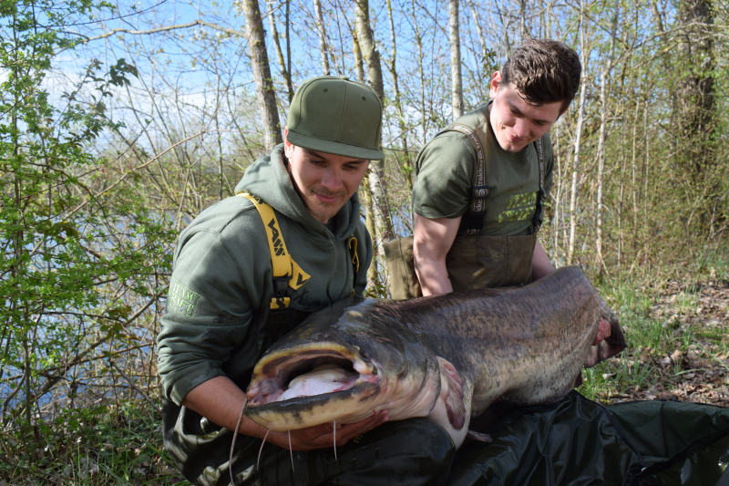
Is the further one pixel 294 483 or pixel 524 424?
pixel 524 424

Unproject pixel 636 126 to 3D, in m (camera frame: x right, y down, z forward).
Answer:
(3.54, -1.52, 6.12)

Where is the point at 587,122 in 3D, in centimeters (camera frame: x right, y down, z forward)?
(278, -150, 587)

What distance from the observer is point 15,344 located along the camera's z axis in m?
2.28

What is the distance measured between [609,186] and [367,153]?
5.83 meters

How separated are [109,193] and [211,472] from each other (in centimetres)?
224

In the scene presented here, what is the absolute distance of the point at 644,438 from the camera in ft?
6.96

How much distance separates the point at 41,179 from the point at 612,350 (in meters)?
3.33

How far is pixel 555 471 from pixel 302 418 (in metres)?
1.24

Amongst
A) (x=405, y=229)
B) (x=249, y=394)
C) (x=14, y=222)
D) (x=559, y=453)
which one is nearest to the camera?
(x=249, y=394)

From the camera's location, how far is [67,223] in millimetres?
2379

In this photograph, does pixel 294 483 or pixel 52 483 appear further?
pixel 52 483

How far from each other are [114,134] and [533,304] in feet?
13.8

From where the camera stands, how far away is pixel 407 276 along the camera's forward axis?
8.90 ft

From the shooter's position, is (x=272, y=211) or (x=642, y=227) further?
(x=642, y=227)

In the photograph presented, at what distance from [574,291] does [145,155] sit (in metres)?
3.34

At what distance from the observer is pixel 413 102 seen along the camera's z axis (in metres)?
5.34

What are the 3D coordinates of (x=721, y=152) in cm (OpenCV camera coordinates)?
(519, -131, 685)

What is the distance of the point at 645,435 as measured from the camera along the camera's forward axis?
6.97 ft

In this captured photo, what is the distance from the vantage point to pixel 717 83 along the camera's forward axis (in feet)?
22.9

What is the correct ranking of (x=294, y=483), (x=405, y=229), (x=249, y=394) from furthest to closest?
1. (x=405, y=229)
2. (x=294, y=483)
3. (x=249, y=394)

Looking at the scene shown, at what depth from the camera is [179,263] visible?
1.59 metres

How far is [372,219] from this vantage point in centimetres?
489
